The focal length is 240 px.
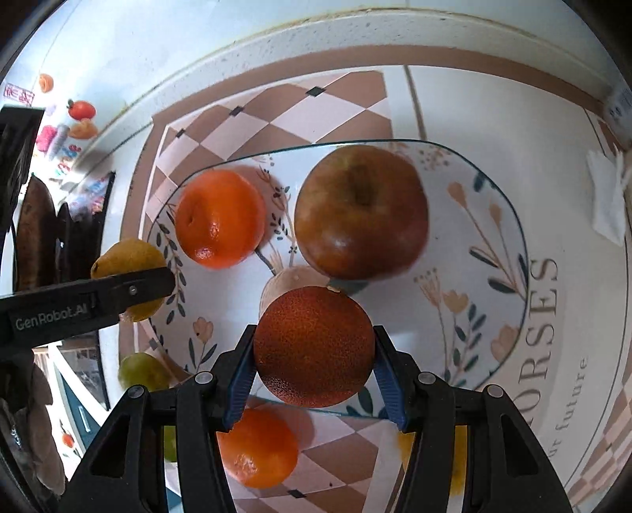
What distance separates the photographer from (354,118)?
0.529 feet

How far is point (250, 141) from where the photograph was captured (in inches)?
7.39

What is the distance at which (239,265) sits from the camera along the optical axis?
17.0cm

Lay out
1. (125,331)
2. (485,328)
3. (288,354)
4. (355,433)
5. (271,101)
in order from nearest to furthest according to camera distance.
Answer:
(288,354)
(485,328)
(355,433)
(271,101)
(125,331)

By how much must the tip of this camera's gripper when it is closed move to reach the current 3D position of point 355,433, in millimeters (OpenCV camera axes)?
(28, 80, 13)

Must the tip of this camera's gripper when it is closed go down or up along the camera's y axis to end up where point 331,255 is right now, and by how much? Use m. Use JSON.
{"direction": "up", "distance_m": 0.042}

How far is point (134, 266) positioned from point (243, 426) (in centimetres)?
12.4

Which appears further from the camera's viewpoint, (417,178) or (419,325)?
(419,325)

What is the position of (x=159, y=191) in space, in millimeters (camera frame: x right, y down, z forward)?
(-171, -84, 221)

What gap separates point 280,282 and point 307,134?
11.6 centimetres

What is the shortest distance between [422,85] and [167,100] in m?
0.300

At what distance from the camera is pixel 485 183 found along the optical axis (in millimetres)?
105

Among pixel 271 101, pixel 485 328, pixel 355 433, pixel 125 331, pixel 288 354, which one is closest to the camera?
pixel 288 354

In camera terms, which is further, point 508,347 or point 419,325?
point 419,325

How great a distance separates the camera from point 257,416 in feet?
0.465

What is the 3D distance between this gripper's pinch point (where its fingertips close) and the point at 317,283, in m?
0.035

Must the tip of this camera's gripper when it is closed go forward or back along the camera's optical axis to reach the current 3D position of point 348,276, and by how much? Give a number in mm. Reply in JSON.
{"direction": "back", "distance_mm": 25}

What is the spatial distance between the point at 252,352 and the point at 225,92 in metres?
0.267

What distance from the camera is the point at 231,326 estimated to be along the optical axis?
167 millimetres

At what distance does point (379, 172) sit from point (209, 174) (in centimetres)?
9.8

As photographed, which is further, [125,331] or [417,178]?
[125,331]

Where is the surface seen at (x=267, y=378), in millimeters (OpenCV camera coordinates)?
(-19, 46, 93)

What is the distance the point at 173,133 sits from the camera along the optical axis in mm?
228

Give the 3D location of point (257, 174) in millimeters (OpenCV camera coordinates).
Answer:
(-39, -65, 158)

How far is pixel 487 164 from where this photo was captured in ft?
0.424

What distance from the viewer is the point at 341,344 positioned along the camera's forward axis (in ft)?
0.284

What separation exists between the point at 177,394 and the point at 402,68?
0.867 ft
